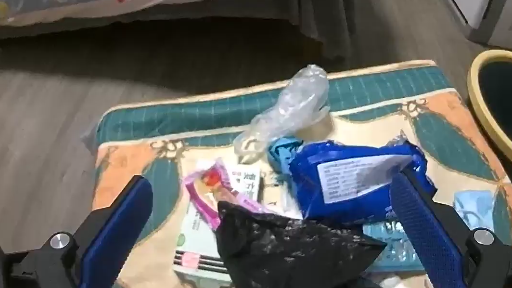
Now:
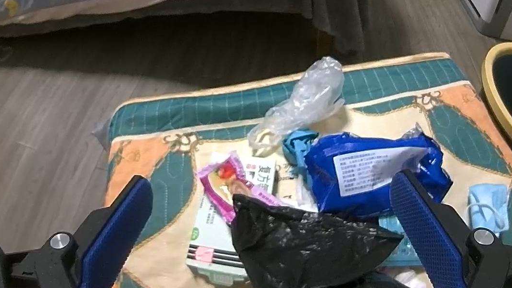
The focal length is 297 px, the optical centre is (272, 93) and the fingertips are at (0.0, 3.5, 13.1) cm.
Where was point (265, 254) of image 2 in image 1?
[250, 261]
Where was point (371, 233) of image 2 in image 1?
[355, 240]
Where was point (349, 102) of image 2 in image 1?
[334, 110]
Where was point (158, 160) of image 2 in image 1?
[144, 166]
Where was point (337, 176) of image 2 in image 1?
[321, 184]
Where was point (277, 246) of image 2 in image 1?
[262, 253]
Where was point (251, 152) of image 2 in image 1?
[237, 159]
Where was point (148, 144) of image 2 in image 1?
[135, 150]
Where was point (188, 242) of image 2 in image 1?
[174, 247]
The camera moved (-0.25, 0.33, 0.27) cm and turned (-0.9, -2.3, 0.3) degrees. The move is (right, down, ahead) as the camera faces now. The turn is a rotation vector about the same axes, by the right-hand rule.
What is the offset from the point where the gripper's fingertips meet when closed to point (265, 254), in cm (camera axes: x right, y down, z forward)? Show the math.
In image 1: (250, 261)
Lens distortion: too large to triangulate
Depth ≈ 17.3 cm
Right of the camera ≈ -0.5 cm
Down from the camera ≈ 10.5 cm
Offset = (right, down, depth) − fingertips = (-0.5, 10.5, 17.3) − (0.0, 3.5, 13.1) = (-0.5, 7.0, 4.2) cm
If I closed now, would that point be between the fingertips? no
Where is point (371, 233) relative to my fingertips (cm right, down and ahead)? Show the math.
In image 1: (355, 240)
Lens distortion: too large to triangulate
Depth ≈ 19.3 cm
Right of the camera ≈ 7.3 cm
Down from the camera ≈ 10.3 cm
Offset = (right, down, depth) − fingertips = (7.3, 10.3, 19.3) − (0.0, 3.5, 13.1) = (7.3, 6.8, 6.2) cm
If I closed now, would that point be between the fingertips? no
